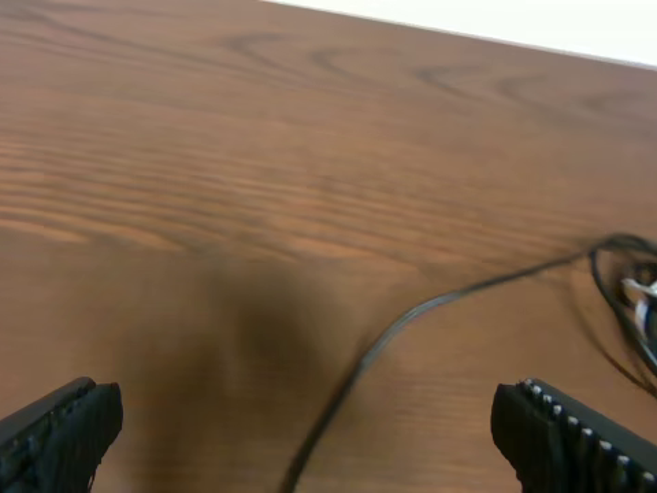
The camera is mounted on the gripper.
additional distance the point at [59, 200] beyond the point at [47, 330]: 5.1 cm
the point at [355, 55] depth from viewpoint: 46.9 cm
depth reading for the point at [455, 419]: 26.1 cm
the point at [186, 460] depth (from camera): 21.9 cm
the point at [205, 177] distance to camera: 32.9 cm
depth of the point at [631, 114]: 51.0 cm
